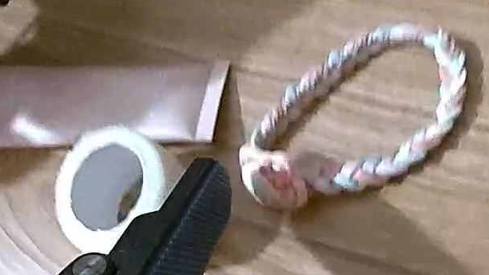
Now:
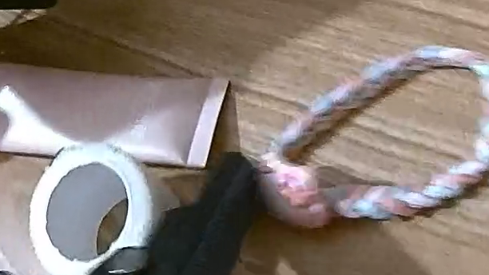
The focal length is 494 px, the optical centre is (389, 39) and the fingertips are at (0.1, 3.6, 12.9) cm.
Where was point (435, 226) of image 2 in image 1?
[419, 180]
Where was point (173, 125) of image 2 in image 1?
[181, 108]
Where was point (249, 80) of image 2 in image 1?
[248, 61]
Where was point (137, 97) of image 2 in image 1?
[146, 86]
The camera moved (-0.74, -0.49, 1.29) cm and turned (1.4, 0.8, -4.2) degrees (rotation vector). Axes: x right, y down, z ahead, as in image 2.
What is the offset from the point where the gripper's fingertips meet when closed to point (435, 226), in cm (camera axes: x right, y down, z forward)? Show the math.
In image 1: (419, 180)
Lens distortion: significant, but it mostly cancels in the depth
With the camera's turn undone = (419, 180) rotated by (-1.4, -0.8, 4.2) degrees = (401, 195)
Disparity in x = 401 − 435 = -34 px
Pixels from centre = 401 − 389 = 12 px
Depth = (focal length × move right − pixels from centre × move ahead) / disparity = (494 × (-0.74) − 12 × 1.29) / (-34) = (-365.56 − 15.48) / (-34) = -381.04 / (-34) = 11.2 cm
Right of the camera ≈ 1.1 cm
Down from the camera ≈ 4.5 cm
Offset = (right, down, depth) − fingertips = (1.1, 4.5, 11.2) − (0.1, 3.6, 12.9) = (1.0, 0.9, -1.7) cm
Between the fingers? yes
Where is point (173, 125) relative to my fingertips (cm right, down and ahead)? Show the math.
In image 1: (181, 108)
Lens distortion: too large to triangulate
Estimated depth ≈ 13.0 cm
Right of the camera ≈ -6.1 cm
Down from the camera ≈ 2.5 cm
Offset = (right, down, depth) − fingertips = (-6.1, 2.5, 13.0) − (0.1, 3.6, 12.9) = (-6.2, -1.1, 0.1) cm
Between the fingers? no
